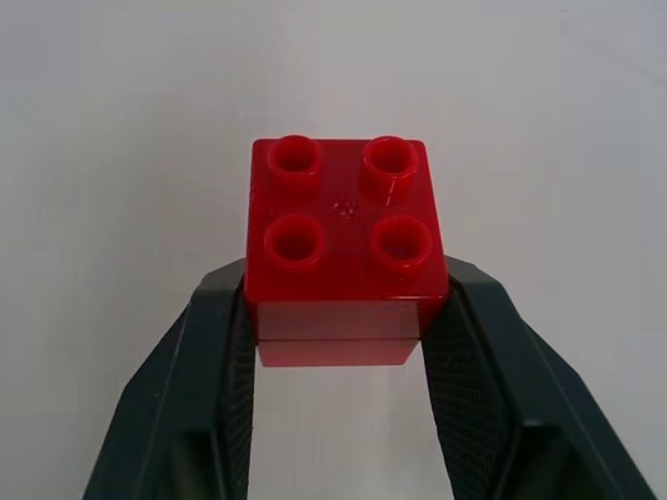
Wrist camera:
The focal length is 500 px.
Estimate depth: the red cube at (342,245). (Unit: millimetres)
The red cube at (342,245) sits about 78 millimetres away.
What distance separates the surface at (379,215) from the camera? (Unit: millimetres)
Looks like 81 millimetres.
is the surface at (348,343) closer than 40 millimetres to the camera
Write 1 for yes and 0 for no.
0
Is the surface at (270,196) nearer than 180 millimetres to the camera or not? Write 1 for yes and 0 for no.
1
